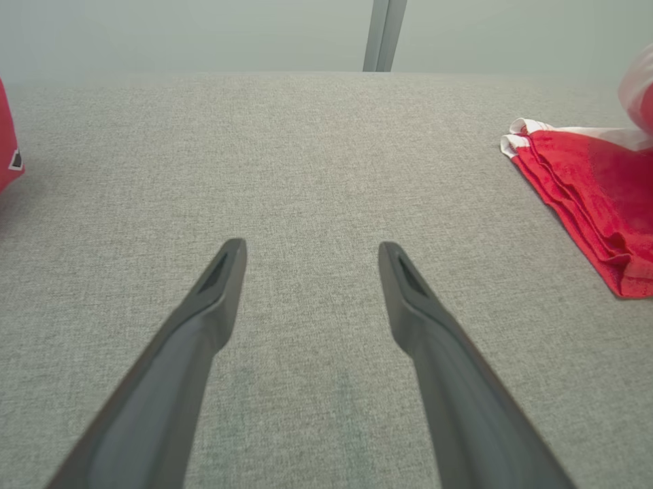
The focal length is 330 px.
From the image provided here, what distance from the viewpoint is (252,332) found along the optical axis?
0.157 metres

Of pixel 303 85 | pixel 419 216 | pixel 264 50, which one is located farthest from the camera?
pixel 264 50

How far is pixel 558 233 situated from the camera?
8.89 inches

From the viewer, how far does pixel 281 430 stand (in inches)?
5.39

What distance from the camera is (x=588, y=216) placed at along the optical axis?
0.754ft

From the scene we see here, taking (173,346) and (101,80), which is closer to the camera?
(173,346)

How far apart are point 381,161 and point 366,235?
3.01 inches

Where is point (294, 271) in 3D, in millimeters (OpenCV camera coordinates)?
(-18, 15, 181)

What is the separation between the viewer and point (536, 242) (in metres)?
0.218

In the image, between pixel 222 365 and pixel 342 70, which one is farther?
pixel 342 70

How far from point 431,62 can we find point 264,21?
35.6 cm

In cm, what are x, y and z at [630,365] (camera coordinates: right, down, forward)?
(15.6, 6.3, 17.7)

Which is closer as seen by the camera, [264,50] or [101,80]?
[101,80]

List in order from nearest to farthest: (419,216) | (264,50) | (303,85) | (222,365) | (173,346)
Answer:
1. (173,346)
2. (222,365)
3. (419,216)
4. (303,85)
5. (264,50)

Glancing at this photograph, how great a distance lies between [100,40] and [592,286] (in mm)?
648

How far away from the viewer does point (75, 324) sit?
0.146 meters

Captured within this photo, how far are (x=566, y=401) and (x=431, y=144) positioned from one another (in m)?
0.194

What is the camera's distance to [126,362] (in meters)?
0.141

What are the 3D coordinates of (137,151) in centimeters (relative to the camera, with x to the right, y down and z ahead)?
(-13.5, -6.7, 22.4)

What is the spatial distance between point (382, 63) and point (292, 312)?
639 millimetres

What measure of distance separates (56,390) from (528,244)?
26.2 centimetres

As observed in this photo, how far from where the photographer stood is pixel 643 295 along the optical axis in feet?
0.666

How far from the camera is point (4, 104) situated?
0.150m
